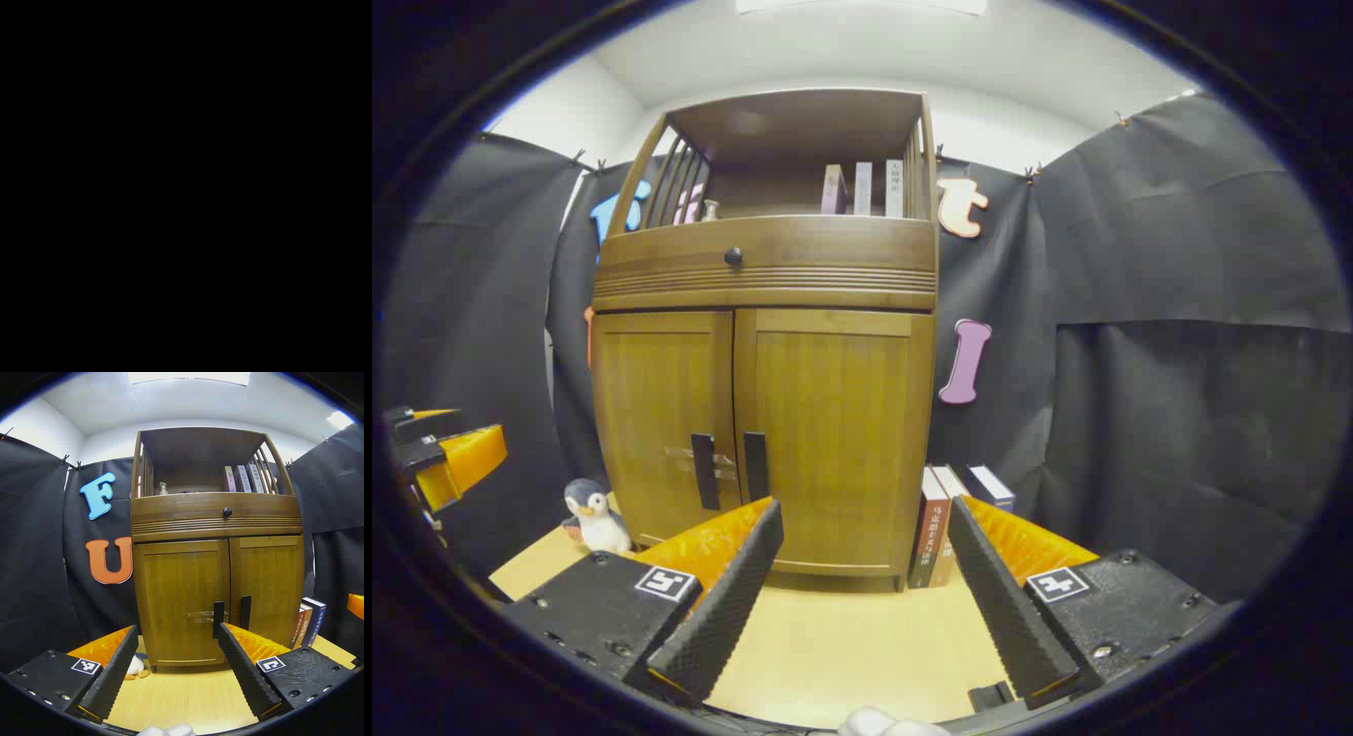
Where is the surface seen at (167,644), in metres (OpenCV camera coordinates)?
(-0.045, 0.337, 0.452)

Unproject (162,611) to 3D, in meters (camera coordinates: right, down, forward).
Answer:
(-0.058, 0.191, 0.440)

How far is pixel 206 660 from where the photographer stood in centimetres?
45.5

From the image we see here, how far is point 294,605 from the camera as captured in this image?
417mm

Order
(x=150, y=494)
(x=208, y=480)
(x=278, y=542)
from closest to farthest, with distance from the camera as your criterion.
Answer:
(x=278, y=542)
(x=150, y=494)
(x=208, y=480)

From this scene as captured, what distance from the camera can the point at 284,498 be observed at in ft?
1.389

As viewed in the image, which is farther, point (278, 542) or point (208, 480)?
point (208, 480)

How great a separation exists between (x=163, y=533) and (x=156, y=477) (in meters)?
0.540

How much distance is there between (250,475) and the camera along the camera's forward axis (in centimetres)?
63.0

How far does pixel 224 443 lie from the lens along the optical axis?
55.1 centimetres

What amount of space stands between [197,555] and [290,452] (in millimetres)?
1501

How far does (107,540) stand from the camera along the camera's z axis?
2.804 ft

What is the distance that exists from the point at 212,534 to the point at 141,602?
29.5 centimetres

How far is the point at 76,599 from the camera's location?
0.805 meters

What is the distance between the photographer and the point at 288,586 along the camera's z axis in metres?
0.423

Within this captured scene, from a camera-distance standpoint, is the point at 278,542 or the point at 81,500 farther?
the point at 81,500

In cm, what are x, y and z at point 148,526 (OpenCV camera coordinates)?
(-9.4, -8.6, 43.2)

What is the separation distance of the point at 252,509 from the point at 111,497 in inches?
31.63

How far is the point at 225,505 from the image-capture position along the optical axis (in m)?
0.432

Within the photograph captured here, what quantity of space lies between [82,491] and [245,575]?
106.2 centimetres

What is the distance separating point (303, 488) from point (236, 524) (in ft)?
3.378

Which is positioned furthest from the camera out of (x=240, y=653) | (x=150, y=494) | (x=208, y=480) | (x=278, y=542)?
(x=208, y=480)

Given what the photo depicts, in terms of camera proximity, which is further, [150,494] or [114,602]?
[114,602]
